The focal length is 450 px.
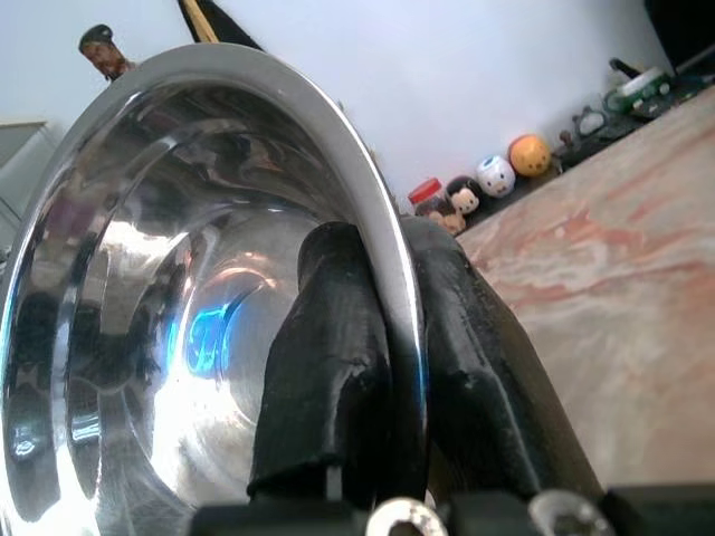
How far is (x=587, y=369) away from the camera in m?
0.327

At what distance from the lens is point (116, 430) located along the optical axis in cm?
14.3

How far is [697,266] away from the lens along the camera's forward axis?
0.341 m

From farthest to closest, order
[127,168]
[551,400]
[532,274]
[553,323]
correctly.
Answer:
[532,274] → [553,323] → [127,168] → [551,400]

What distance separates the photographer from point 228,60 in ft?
0.291

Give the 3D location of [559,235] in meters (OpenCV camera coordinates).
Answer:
(0.241, -0.030, 0.530)

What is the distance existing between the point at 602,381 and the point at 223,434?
273mm

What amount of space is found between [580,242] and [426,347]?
1.585 feet

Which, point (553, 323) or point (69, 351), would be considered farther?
point (553, 323)

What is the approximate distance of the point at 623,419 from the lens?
0.895ft

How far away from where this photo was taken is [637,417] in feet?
0.881

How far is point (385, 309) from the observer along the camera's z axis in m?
0.064

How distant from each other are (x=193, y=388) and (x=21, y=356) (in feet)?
0.168

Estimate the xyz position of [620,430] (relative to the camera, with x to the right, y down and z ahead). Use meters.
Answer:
(0.160, 0.103, 0.268)

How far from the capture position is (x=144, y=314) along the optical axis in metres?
0.149

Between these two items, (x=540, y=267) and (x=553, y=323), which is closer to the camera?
(x=553, y=323)

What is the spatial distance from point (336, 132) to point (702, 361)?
1.004ft

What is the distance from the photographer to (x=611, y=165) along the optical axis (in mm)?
601

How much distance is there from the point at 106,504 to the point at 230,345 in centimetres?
5.8

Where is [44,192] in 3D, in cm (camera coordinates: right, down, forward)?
(-8.9, -1.9, 12.7)

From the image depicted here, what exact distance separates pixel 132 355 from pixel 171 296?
23 millimetres

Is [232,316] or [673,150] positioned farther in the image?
[673,150]

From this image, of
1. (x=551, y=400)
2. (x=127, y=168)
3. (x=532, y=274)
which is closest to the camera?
(x=551, y=400)
